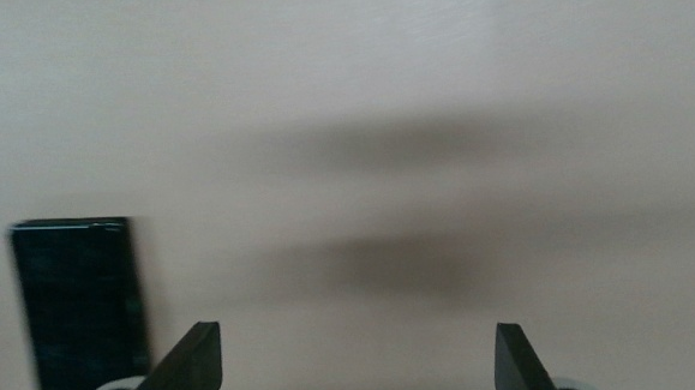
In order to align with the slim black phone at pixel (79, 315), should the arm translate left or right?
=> Left.
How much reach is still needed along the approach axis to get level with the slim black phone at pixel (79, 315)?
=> About 115 millimeters.
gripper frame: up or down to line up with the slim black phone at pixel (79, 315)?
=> Down.
